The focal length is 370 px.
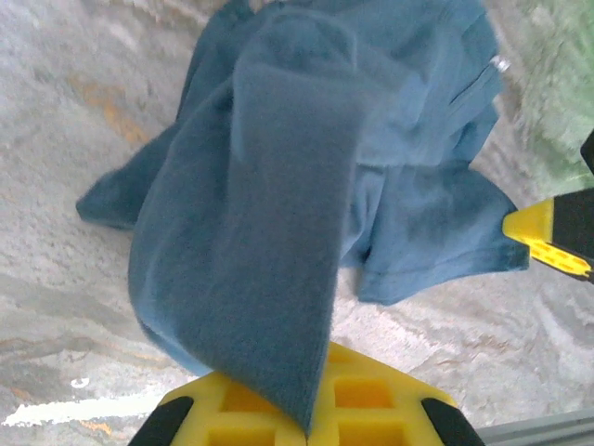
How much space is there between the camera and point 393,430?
5.8cm

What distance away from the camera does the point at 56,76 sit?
188mm

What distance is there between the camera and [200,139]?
0.149 metres

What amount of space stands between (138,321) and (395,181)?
194 mm

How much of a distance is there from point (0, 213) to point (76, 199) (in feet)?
0.107

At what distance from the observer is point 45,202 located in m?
0.185

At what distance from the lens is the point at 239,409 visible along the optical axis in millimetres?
65

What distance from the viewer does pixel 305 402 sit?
61 millimetres

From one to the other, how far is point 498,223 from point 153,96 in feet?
0.888

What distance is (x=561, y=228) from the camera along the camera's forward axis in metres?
0.255

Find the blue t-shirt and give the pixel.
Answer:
(277,242)

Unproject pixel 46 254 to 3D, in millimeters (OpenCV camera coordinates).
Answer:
(-130, 16, 184)

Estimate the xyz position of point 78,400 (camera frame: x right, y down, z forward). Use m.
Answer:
(-0.118, 0.093, 0.190)

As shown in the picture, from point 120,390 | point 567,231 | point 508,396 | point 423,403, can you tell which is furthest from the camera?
point 508,396

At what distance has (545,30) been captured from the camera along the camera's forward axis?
1.436 ft

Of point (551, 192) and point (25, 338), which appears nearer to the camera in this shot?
point (25, 338)

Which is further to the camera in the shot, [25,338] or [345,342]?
[345,342]

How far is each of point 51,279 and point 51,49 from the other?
119 millimetres
